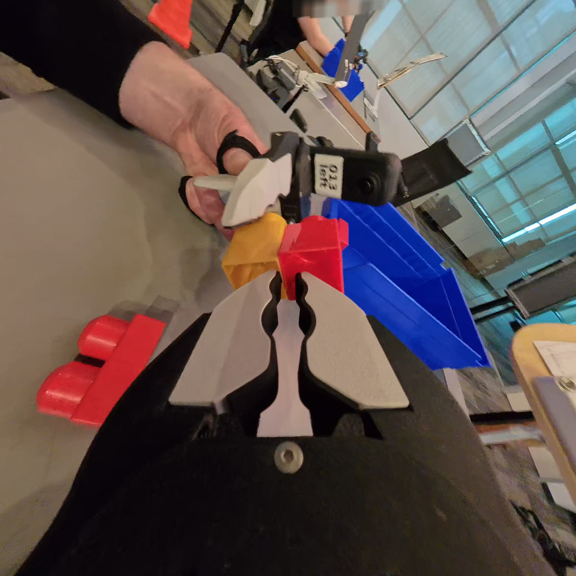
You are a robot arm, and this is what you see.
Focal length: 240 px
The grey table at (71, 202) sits 191 millimetres from the camera.
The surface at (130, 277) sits 195 millimetres from the camera.
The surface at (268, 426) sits 211 millimetres from the camera.
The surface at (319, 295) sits 106 millimetres from the camera.
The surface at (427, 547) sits 40 millimetres from the camera.
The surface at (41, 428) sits 130 millimetres from the camera.
